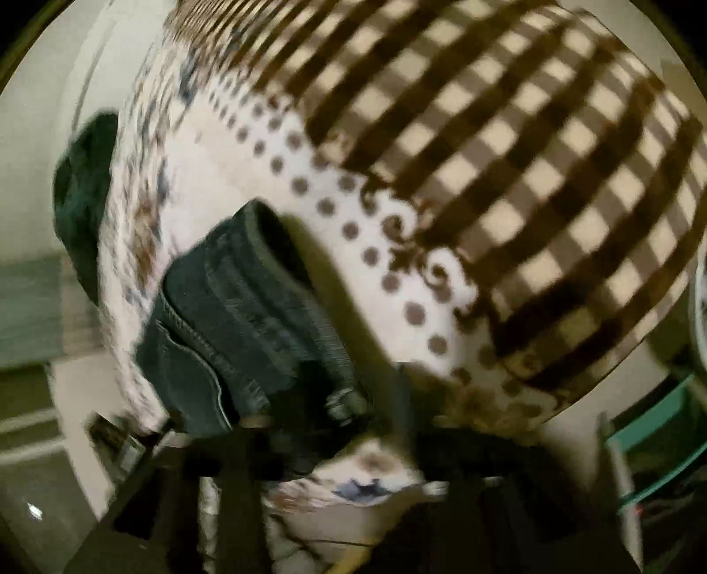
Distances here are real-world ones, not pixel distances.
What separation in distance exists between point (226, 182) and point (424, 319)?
0.188m

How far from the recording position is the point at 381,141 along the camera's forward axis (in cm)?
13.7

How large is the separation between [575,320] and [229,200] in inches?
9.96

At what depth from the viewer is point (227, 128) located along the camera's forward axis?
0.606 ft

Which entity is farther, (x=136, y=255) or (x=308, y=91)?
(x=136, y=255)

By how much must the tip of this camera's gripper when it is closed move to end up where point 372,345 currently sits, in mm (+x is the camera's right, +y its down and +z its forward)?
(14, -6, 42)

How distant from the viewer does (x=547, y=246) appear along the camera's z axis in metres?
0.106

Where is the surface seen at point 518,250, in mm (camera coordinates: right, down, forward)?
(85, -24, 115)

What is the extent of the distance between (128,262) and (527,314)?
630 mm

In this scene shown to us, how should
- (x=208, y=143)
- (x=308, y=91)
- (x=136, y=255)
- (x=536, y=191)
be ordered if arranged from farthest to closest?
(x=136, y=255)
(x=208, y=143)
(x=308, y=91)
(x=536, y=191)

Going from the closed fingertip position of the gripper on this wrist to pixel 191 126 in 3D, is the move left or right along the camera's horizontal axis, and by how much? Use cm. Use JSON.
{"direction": "left", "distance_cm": 17.5}

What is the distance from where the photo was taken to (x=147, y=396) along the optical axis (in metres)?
0.560

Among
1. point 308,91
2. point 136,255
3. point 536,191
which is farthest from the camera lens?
point 136,255

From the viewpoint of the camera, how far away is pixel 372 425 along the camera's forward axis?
18.5 cm

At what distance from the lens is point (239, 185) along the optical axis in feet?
0.621

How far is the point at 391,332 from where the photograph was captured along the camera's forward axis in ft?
0.531

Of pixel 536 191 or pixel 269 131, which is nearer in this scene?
pixel 536 191

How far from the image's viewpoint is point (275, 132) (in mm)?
163

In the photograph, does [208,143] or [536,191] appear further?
[208,143]

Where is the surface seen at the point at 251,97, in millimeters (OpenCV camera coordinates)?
(-79, -164, 165)

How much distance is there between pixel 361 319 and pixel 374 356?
0.025 m

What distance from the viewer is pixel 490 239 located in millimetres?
122

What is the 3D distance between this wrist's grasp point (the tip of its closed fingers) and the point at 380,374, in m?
0.049

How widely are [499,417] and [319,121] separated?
217 mm

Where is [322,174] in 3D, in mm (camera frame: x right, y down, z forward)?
(-16, -78, 158)

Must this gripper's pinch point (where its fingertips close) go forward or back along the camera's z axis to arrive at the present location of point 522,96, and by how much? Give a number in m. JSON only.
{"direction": "back", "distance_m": 0.040}

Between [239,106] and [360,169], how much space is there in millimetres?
134
